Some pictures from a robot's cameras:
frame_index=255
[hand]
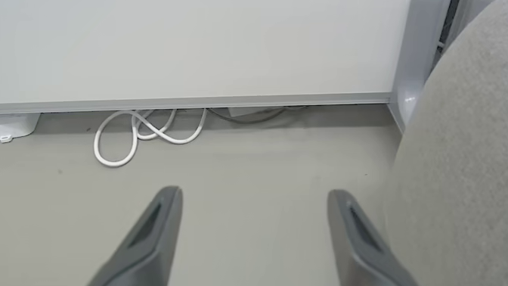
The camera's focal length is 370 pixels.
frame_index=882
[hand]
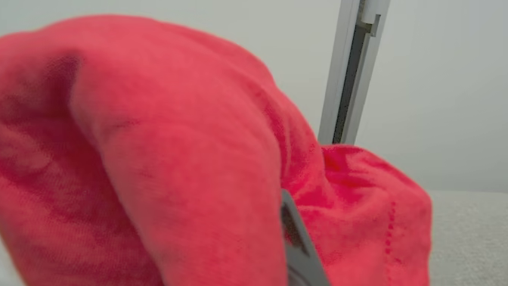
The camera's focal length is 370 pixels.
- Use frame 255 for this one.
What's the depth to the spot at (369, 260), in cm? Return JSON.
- {"estimate_cm": 7.6}
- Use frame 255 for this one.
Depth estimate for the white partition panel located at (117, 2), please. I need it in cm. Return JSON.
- {"estimate_cm": 53.3}
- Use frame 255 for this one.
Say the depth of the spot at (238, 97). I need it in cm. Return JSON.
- {"estimate_cm": 62.1}
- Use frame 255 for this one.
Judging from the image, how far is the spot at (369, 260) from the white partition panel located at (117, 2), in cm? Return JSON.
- {"estimate_cm": 54.9}
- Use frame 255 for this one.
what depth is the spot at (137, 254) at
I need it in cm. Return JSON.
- {"estimate_cm": 8.0}
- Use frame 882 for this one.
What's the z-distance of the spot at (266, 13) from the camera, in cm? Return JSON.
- {"estimate_cm": 59.0}
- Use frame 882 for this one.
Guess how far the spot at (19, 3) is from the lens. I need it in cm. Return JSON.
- {"estimate_cm": 55.6}
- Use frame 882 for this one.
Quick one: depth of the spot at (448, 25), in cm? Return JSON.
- {"estimate_cm": 61.4}
